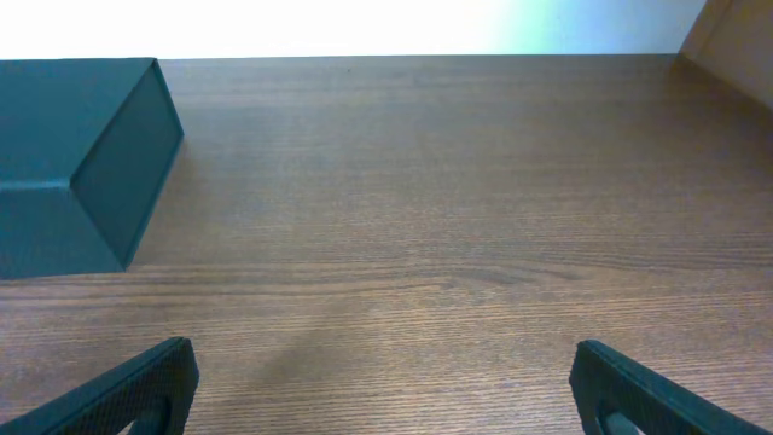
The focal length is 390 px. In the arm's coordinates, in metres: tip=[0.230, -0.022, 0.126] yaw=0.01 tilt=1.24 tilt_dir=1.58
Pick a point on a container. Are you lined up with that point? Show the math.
Container: pixel (77, 163)
Where the gripper would land if lowered vertically: below the picture
Gap right in the picture ≈ -0.188 m
Gap up in the picture ≈ 0.148 m
Picture right, in the arm's axes = (cos(yaw), sin(yaw)) = (cos(0.01), sin(0.01)) = (1.000, 0.010)
Picture up, in the arm's axes = (-sin(yaw), cos(yaw)) = (-0.010, 1.000)
Move = gap right × picture right + gap up × picture up = -0.188 × (1.000, 0.010) + 0.148 × (-0.010, 1.000) = (-0.189, 0.146) m
New position = tip + move = (0.230, -0.022) + (-0.189, 0.146) = (0.041, 0.124) m
Length of the move = √((-0.189)² + 0.146²) = 0.239 m
Lined up (within 0.02 m)? 0.239 ≥ 0.02, so no
